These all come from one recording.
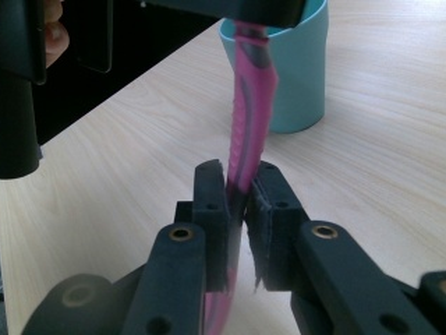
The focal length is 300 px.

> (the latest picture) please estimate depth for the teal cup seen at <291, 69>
23.8 centimeters
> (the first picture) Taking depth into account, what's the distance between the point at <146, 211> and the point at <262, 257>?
21.8 centimeters
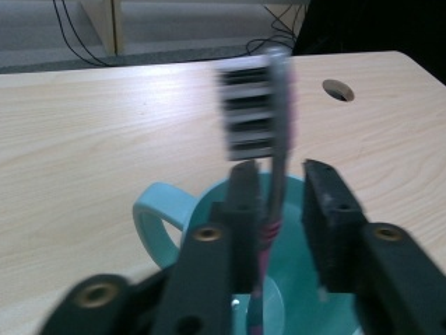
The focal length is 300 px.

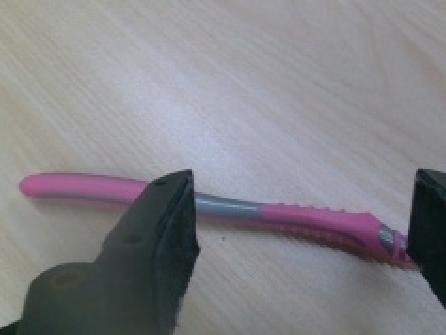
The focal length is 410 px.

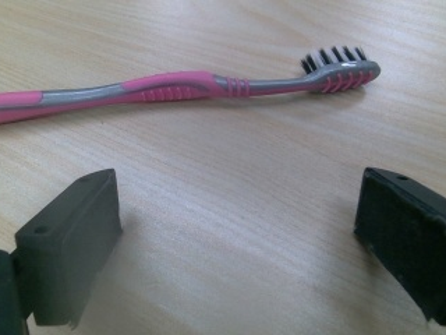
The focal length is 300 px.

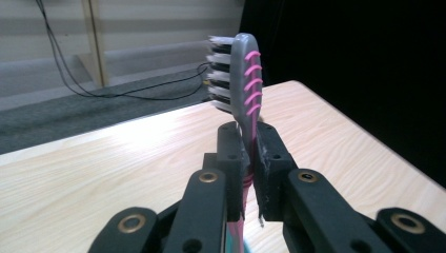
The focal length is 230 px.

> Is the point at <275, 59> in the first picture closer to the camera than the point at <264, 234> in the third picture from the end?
no
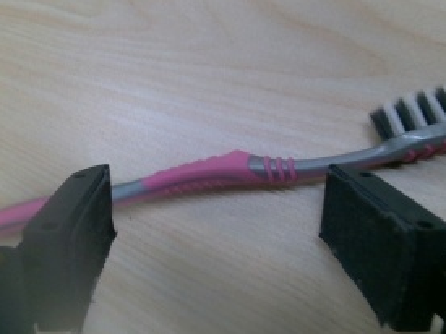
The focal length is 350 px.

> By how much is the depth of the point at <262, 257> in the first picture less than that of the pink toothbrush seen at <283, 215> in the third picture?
4.3 centimeters
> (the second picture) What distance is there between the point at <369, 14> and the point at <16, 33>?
146.4 centimeters
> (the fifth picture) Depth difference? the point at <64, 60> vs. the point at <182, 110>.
93.7 centimeters
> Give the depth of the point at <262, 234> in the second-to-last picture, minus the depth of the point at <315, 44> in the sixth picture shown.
18.1 centimeters
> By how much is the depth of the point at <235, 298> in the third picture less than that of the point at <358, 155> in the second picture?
20.7 centimeters
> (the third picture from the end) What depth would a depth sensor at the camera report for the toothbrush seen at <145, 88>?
12.0 centimeters
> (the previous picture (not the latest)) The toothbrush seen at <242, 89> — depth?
8.4 centimeters
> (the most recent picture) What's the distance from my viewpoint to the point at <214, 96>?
13.7 centimeters
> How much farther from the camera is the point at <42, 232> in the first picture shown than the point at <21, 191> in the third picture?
17.4 centimeters
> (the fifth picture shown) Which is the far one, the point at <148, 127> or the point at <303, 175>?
the point at <148, 127>
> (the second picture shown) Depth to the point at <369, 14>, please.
119.7 centimeters
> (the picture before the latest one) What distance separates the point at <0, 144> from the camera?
101.5 centimeters
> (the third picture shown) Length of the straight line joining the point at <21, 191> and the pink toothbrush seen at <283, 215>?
8.6 centimeters
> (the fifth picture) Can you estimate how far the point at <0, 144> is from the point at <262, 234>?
126.4 centimeters
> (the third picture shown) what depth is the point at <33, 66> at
16.9 centimeters
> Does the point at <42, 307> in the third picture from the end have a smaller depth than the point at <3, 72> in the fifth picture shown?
yes
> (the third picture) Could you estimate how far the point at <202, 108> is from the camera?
15.4 centimeters
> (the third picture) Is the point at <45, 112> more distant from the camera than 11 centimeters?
yes
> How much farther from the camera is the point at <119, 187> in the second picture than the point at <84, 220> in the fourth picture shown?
18.5 centimeters
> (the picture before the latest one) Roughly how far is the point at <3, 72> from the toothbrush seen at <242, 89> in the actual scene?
173.3 centimeters
